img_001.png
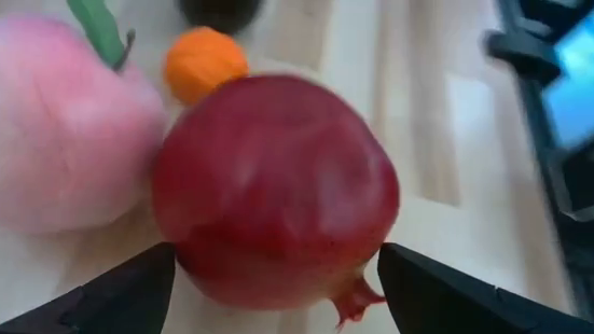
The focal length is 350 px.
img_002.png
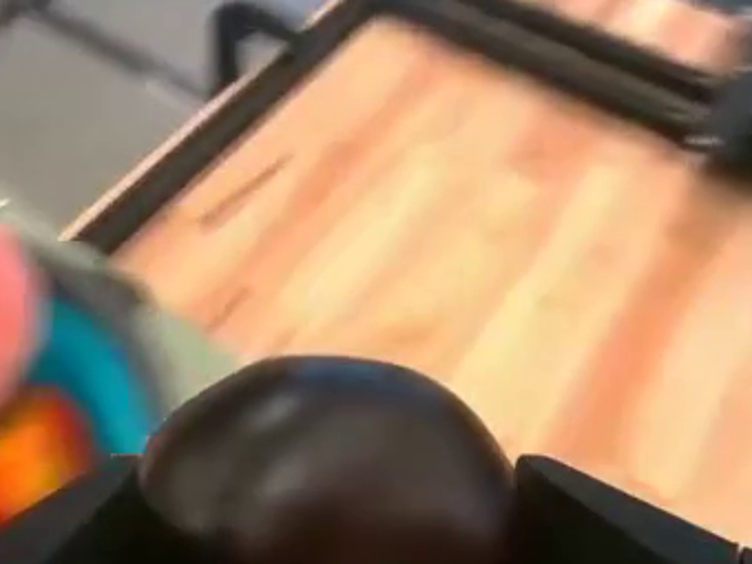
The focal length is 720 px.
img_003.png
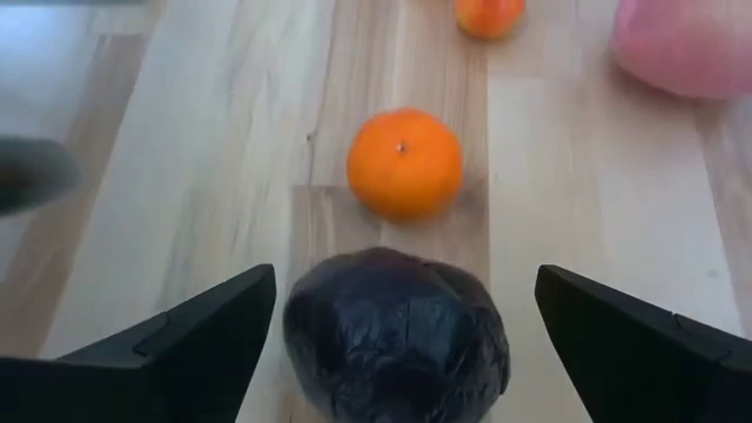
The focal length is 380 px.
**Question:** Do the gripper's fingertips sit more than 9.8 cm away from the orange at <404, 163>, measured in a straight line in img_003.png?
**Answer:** Nope.

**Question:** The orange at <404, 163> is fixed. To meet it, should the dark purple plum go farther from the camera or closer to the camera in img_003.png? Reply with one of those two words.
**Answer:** Farther.

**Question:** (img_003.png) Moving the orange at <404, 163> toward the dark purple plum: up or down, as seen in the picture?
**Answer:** Down.

